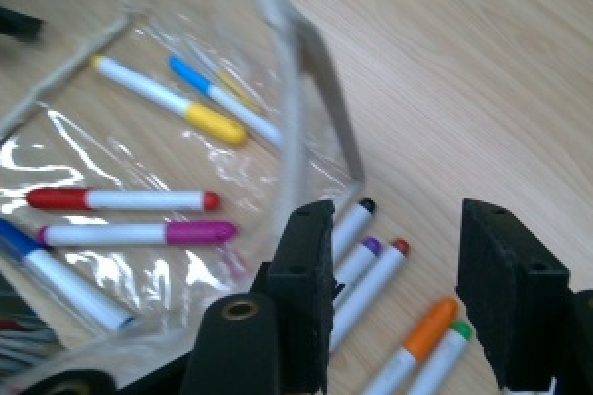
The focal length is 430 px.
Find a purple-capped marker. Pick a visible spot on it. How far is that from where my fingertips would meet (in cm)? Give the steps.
Where the fingertips would meet: at (394, 229), depth ≈ 11.2 cm
Purple-capped marker: at (199, 233), depth ≈ 28.9 cm
Ahead = object depth - fingertip depth = 28.9 - 11.2 = 17.7 cm
Right of the fingertips ≈ -11.7 cm
Down from the fingertips ≈ 1.3 cm
Total distance = √(ahead² + right² + down²) = √(17.7² + (-11.7)² + 1.3²) = 21.3 cm
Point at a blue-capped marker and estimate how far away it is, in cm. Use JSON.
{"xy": [56, 276], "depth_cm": 28.1}
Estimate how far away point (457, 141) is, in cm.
33.6
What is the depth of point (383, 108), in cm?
34.2
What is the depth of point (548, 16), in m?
0.374
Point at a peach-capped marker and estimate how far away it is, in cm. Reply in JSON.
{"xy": [421, 342], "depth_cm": 27.8}
